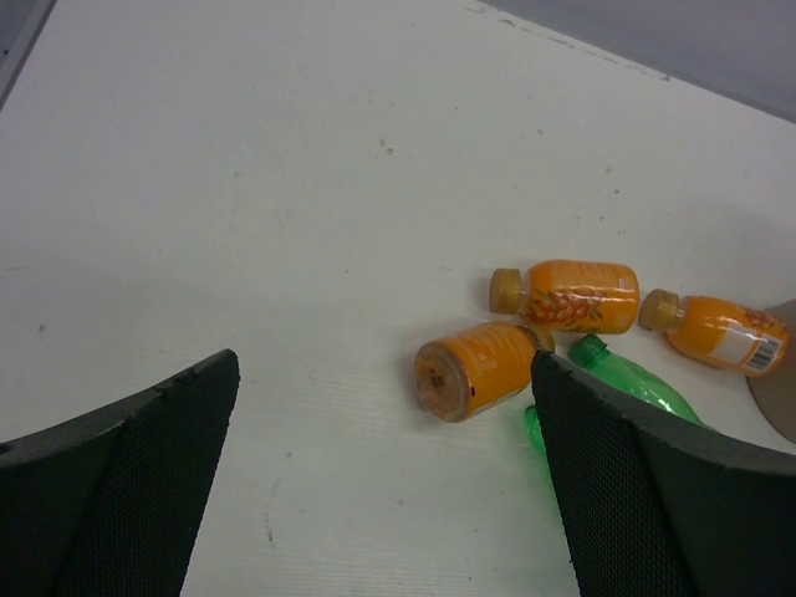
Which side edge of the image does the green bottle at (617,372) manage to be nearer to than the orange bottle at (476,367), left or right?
right
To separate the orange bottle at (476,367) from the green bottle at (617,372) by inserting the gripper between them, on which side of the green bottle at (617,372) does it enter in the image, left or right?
left
